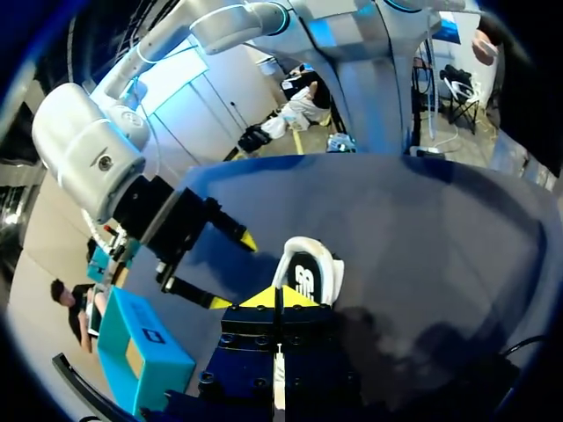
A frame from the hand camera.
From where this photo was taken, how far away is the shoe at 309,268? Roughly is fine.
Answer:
Depth: 26 cm.
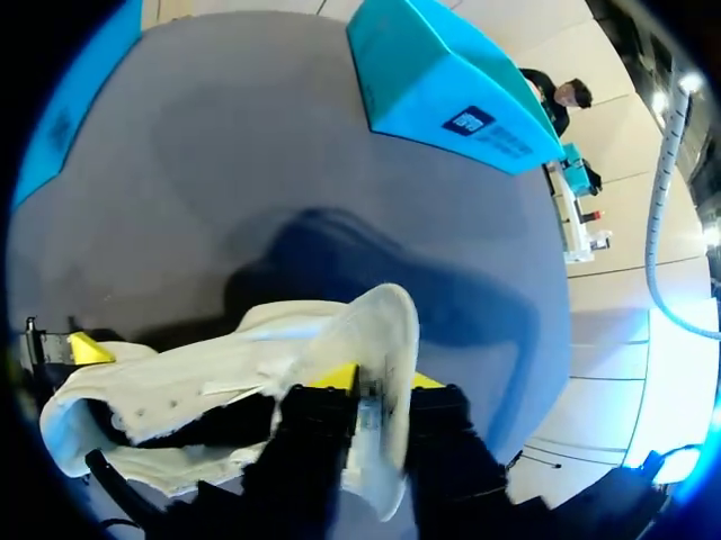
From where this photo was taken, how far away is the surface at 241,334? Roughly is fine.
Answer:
Depth: 13 cm.
